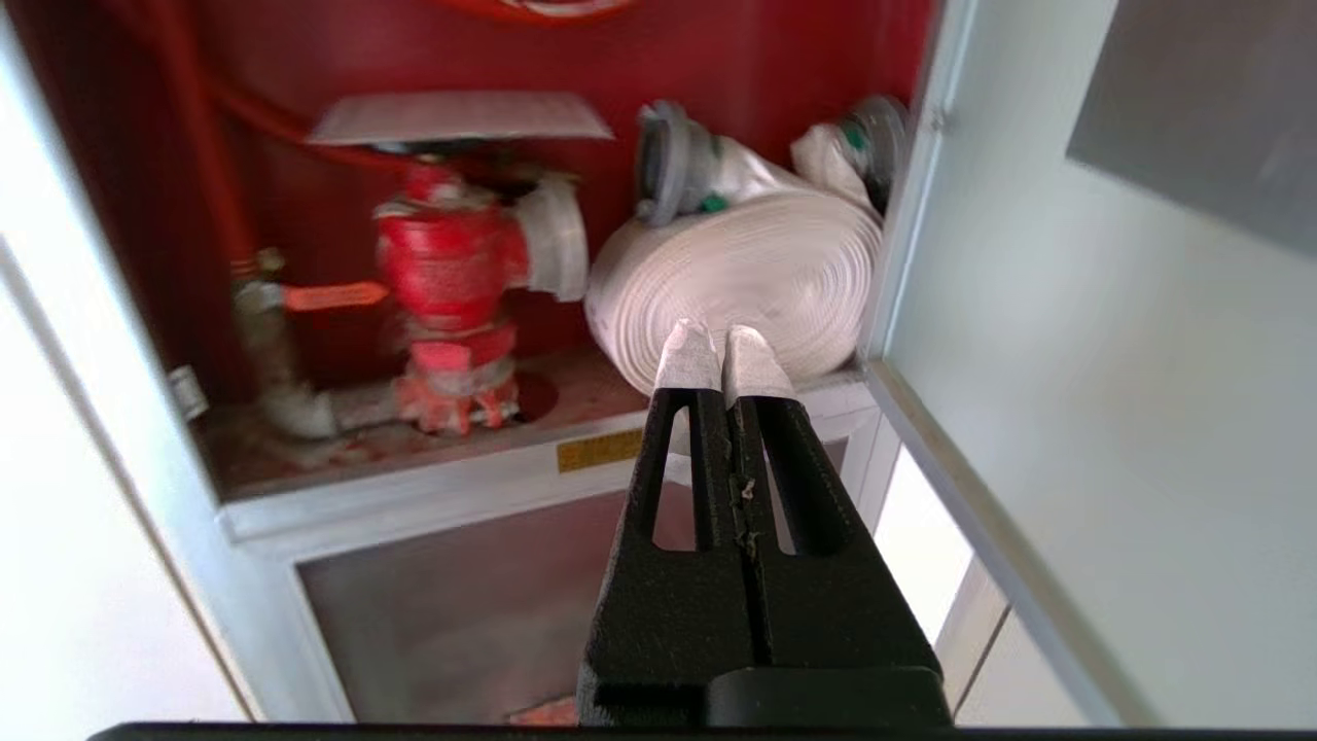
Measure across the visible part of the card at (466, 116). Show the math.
Actual span ≈ 19.6 cm
Opposite edges: (318, 121), (596, 112)
Span in the image = √((596 − 318)² + (121 − 112)²) = 278 px
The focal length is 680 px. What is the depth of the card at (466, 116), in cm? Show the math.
Depth = focal length × actual span / span in the image = 680 × 19.6 / 278 = 47.9 cm
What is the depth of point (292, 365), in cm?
57.0
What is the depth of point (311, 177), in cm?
57.5
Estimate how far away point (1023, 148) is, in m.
0.47
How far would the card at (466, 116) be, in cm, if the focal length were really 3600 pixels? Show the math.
Depth = focal length × actual span / span in the image = 3600 × 19.6 / 278 = 253.8 cm
